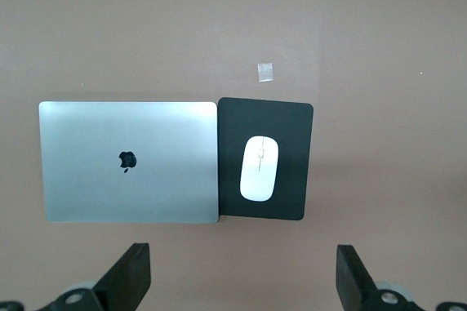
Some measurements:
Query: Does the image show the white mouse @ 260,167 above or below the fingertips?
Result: Above
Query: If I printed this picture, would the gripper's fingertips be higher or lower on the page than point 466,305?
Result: Higher
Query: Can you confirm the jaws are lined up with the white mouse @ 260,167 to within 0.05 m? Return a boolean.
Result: True
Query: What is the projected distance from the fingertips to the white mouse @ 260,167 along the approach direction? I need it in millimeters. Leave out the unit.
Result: 363
